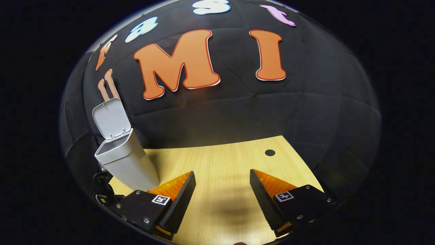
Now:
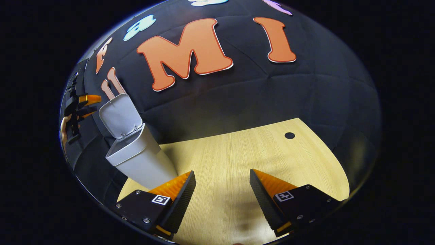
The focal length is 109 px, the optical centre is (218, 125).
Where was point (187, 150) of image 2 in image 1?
[170, 158]
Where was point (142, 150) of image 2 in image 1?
[129, 153]
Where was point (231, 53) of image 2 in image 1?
[220, 69]
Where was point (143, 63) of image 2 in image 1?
[137, 69]
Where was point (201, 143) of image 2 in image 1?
[184, 153]
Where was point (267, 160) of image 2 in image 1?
[244, 175]
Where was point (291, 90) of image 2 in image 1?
[276, 108]
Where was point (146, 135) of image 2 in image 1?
[133, 140]
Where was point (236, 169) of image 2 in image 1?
[213, 181]
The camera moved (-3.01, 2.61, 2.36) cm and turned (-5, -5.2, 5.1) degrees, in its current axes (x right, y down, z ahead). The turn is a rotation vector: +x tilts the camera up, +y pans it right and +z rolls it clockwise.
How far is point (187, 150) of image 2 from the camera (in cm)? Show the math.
Same point in image 1: (170, 158)
Lens distortion: too large to triangulate
Depth by eye ≈ 54.7 cm
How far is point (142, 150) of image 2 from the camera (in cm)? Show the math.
Same point in image 1: (129, 153)
Lens distortion: too large to triangulate
Depth by eye ≈ 27.6 cm
